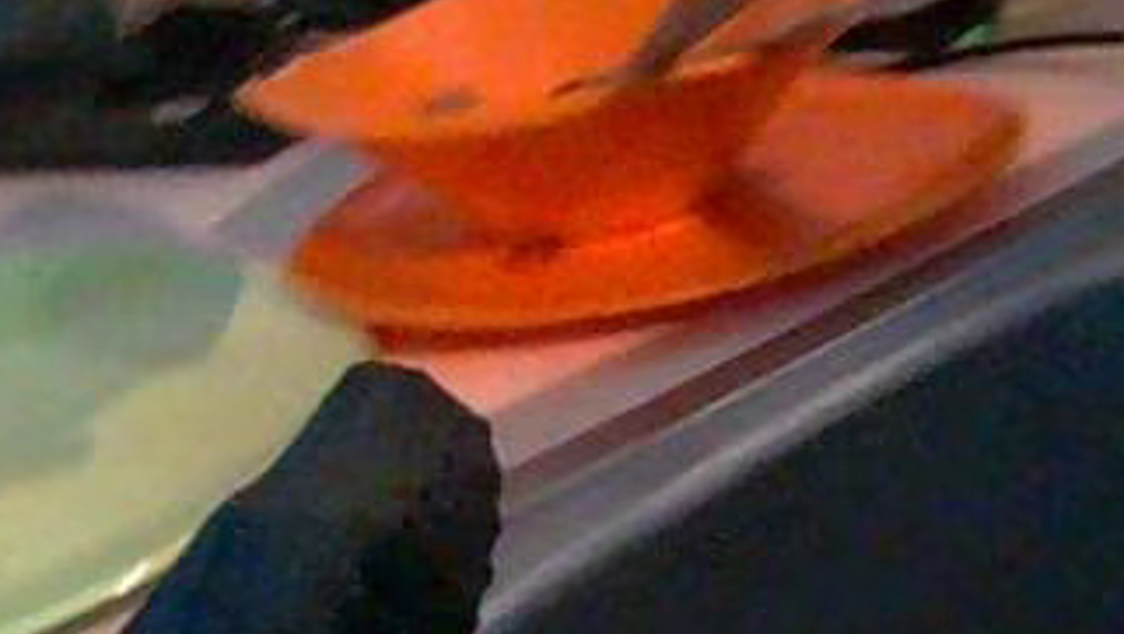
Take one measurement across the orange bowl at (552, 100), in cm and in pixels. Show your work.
True span ≈ 15.6 cm
Endpoints: (268, 119), (786, 86)
Span in the image = √((786 - 268)² + (119 - 86)²) = 519 px
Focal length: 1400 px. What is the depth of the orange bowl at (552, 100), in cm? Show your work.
Distance from the camera = focal length · true span / span in the image = 1400 · 15.6 / 519 = 42.1 cm
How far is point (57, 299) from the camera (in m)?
0.444
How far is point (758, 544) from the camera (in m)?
0.320
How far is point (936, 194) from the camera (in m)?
0.401
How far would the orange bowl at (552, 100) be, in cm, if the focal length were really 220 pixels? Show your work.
Distance from the camera = focal length · true span / span in the image = 220 · 15.6 / 519 = 6.6 cm
